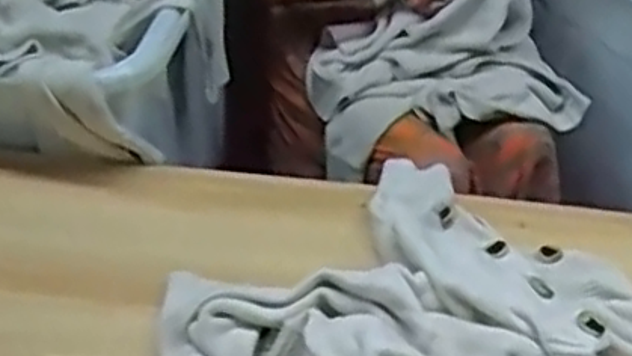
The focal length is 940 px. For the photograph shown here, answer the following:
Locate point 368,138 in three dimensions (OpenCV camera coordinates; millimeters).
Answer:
(84, -64, 1490)

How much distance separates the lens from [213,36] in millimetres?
1300

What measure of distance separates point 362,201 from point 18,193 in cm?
39.3

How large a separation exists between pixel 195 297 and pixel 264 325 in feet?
0.246

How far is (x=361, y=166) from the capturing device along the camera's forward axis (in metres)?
1.492

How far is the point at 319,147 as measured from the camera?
5.101 ft

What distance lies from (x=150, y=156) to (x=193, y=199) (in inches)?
3.77

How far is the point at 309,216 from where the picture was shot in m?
1.103

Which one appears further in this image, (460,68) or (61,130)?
(460,68)

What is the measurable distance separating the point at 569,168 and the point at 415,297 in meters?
0.876

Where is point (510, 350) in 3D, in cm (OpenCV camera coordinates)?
(16.8, 14.9, 80.7)

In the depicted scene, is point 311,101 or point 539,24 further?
point 539,24

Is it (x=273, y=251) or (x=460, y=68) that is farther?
(x=460, y=68)

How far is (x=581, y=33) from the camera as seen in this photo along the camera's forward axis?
1657 millimetres

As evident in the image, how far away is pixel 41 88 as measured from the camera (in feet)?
3.438

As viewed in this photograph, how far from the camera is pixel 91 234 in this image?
1035 mm

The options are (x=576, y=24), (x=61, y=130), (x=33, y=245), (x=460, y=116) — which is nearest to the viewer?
(x=33, y=245)

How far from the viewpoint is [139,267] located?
104.7 cm

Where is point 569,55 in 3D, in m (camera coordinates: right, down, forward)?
(0.456, -0.221, 1.680)

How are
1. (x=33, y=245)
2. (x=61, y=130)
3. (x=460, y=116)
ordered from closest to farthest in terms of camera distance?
(x=33, y=245), (x=61, y=130), (x=460, y=116)

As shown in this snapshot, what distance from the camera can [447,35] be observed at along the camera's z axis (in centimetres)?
146.0

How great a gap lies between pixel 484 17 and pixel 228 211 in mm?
580

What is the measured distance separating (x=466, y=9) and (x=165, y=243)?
25.62 inches
